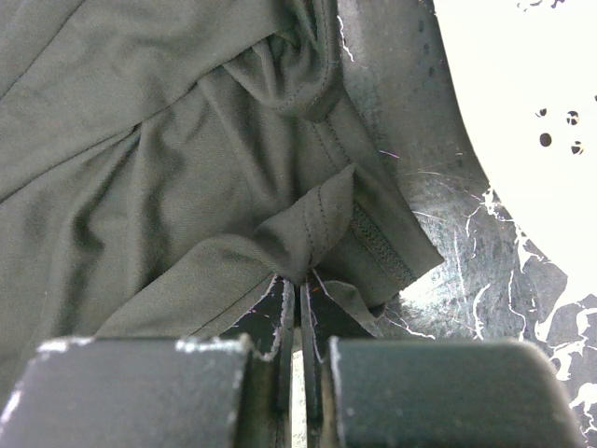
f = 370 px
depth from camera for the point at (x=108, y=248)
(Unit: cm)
18.2 centimetres from the camera.

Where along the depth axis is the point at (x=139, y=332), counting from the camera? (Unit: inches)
Roughly 7.2 inches.

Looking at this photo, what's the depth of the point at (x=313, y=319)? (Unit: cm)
9.0 centimetres from the camera.

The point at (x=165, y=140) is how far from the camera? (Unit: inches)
Approximately 6.7 inches.

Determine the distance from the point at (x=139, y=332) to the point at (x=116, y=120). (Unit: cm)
It's about 10.4 centimetres.

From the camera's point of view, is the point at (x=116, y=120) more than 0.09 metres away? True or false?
true

